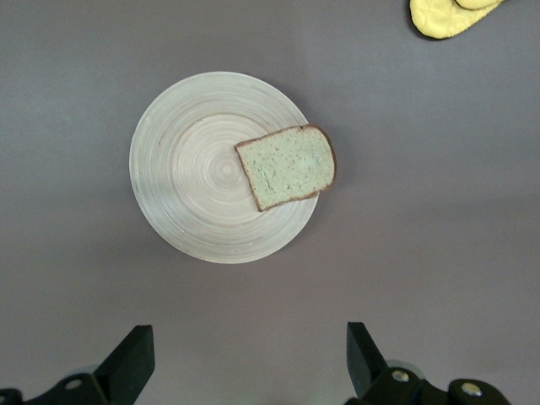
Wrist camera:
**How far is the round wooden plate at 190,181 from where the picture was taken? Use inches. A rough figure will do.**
21 in.

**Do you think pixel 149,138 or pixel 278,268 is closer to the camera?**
Pixel 149,138.

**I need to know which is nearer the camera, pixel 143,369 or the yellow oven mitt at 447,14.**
Pixel 143,369.

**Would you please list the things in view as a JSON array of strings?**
["slice of bread", "round plate", "yellow mitt-like item", "black gripper fingers", "grey surface"]

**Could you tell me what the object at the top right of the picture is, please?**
A yellow, mitt-like item, partly out of view

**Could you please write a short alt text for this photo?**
A slice of bread rests on a round, pale plate on a grey surface, with black gripper fingers at the bottom and a yellow item in the top corner.

